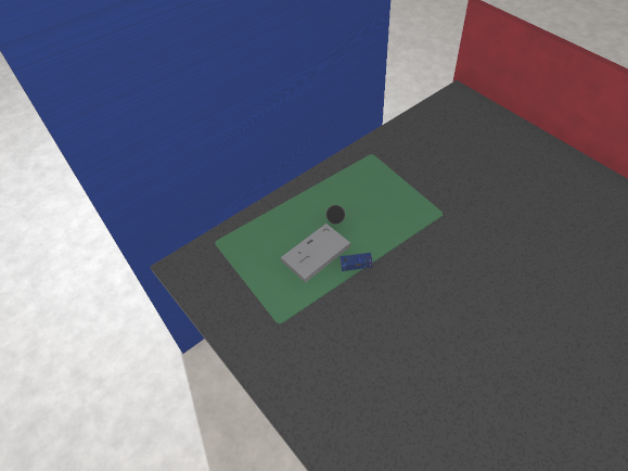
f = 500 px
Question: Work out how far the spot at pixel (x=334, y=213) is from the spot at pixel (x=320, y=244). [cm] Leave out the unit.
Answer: 7.7

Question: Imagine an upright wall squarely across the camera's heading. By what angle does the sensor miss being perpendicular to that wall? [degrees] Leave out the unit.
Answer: 38

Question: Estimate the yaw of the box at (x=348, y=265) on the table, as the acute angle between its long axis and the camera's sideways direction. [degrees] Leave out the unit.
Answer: 6

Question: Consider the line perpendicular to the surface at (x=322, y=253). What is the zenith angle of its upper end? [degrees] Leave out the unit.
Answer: 0

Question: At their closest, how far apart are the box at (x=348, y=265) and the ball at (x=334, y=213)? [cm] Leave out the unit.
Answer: 9.1

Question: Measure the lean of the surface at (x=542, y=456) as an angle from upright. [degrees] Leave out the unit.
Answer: 90

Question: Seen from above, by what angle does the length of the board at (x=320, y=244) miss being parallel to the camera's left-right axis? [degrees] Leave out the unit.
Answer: 42

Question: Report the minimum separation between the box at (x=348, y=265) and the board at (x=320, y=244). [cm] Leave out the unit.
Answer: 1.3

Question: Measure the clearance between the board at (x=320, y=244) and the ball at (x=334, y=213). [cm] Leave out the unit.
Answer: 0.7

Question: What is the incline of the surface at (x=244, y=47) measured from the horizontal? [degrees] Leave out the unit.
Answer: 90

